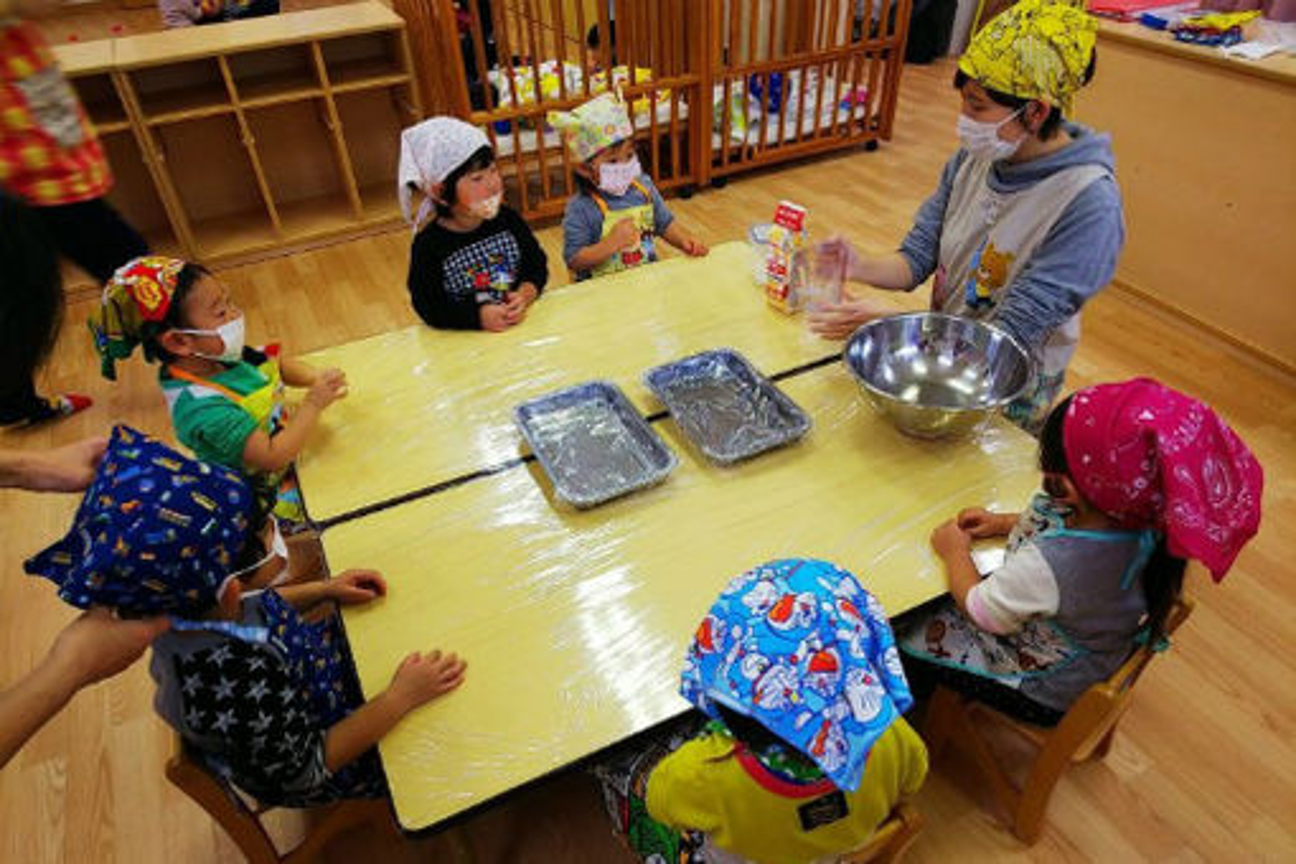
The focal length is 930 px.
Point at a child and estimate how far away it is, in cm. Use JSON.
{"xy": [235, 626], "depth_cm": 113.0}
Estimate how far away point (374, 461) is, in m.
1.526
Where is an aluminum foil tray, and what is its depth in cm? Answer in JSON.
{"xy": [728, 405], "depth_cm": 162.1}
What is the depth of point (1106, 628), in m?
1.259
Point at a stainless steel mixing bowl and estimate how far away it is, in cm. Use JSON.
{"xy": [936, 372], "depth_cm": 165.7}
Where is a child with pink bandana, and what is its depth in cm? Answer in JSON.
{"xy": [1088, 550], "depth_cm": 119.9}
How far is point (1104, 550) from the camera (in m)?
1.197
